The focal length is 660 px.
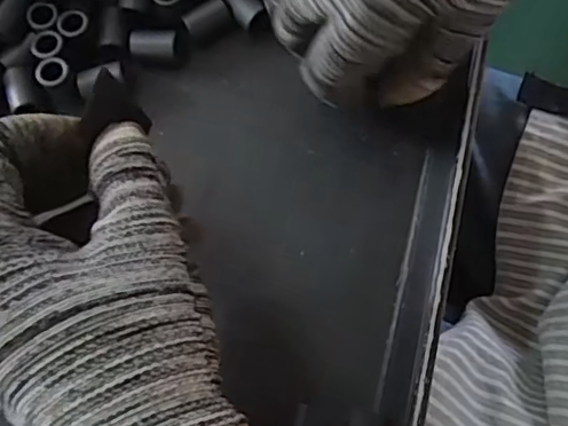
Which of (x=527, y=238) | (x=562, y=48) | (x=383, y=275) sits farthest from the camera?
(x=562, y=48)

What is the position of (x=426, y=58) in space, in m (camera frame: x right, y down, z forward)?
(0.053, -0.057, 0.242)

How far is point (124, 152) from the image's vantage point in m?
0.20

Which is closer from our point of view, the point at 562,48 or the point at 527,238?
the point at 527,238

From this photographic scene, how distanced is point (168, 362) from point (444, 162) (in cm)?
15.5

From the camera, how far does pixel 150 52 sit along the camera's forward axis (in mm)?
295

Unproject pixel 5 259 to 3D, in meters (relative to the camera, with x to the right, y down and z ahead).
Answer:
(-0.071, 0.012, 0.172)

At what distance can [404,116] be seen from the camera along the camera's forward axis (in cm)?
28.0

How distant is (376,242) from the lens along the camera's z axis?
26.6 cm

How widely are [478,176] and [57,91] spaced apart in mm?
280

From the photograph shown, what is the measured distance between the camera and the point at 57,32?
0.29m

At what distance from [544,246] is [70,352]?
33.6cm

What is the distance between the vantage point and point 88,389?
6.42 inches

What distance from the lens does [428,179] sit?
0.27 m

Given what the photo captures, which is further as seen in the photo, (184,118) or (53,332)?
(184,118)

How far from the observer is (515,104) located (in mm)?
454

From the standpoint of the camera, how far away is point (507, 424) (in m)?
0.34

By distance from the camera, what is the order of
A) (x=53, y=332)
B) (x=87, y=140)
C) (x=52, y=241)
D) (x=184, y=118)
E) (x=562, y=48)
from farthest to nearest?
(x=562, y=48), (x=184, y=118), (x=87, y=140), (x=52, y=241), (x=53, y=332)

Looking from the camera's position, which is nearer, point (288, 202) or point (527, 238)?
point (288, 202)

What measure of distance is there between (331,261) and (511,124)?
0.787 feet

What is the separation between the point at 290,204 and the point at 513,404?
0.18m

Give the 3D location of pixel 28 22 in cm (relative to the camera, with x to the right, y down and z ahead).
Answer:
(-11.0, -8.2, 29.2)

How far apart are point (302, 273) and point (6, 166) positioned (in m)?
0.12
